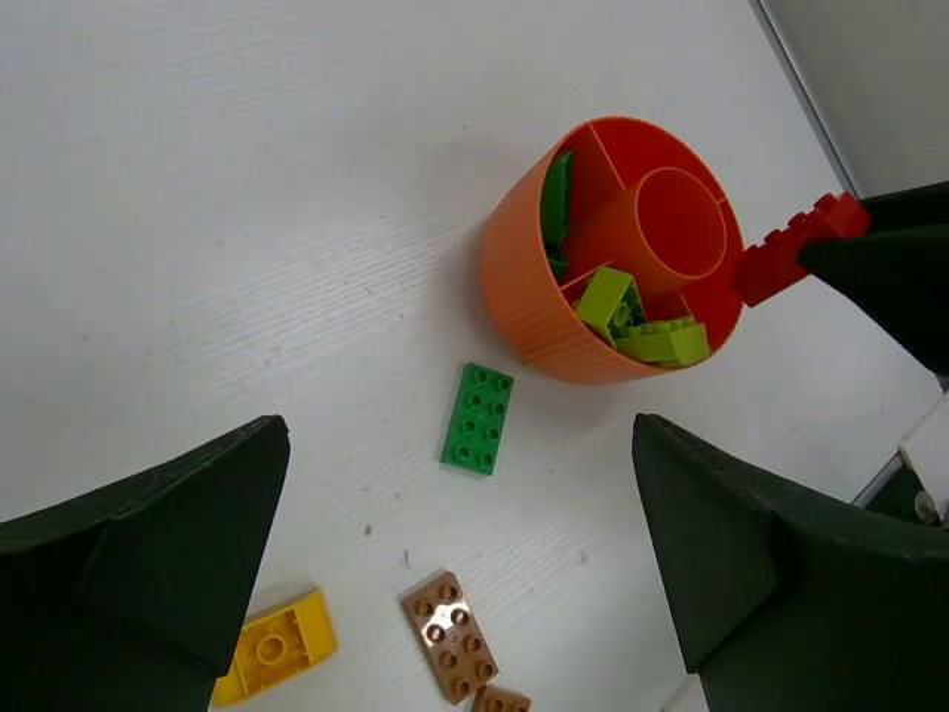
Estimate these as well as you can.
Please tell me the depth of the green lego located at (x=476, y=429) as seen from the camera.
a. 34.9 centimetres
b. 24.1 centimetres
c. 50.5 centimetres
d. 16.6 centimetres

a

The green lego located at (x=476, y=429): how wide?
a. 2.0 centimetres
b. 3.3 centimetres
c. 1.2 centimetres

b

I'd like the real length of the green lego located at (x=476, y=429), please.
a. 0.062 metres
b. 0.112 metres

a

